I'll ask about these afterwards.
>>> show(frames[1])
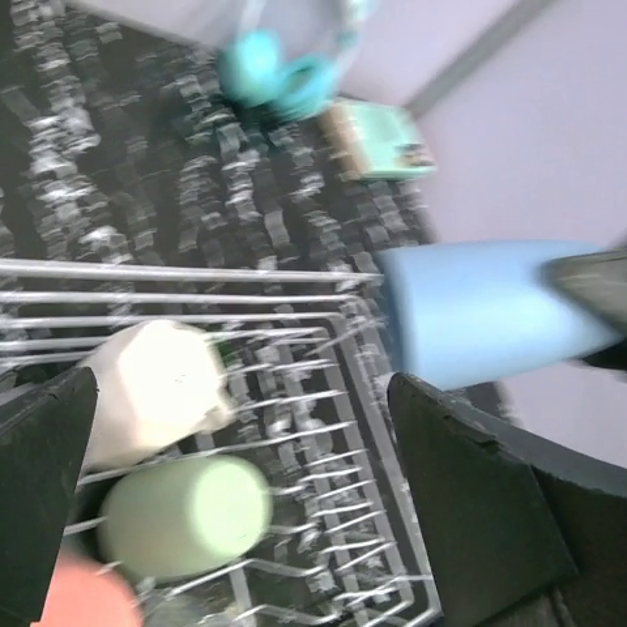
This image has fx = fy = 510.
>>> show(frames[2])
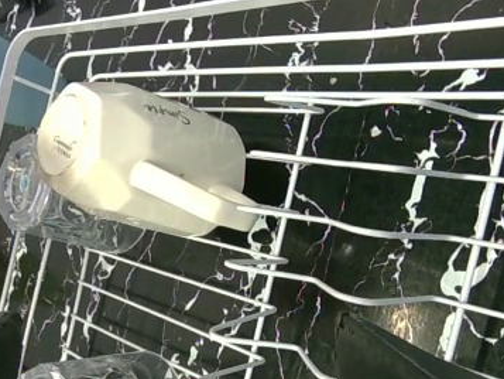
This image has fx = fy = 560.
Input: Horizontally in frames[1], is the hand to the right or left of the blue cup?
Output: left
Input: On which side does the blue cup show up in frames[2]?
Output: left
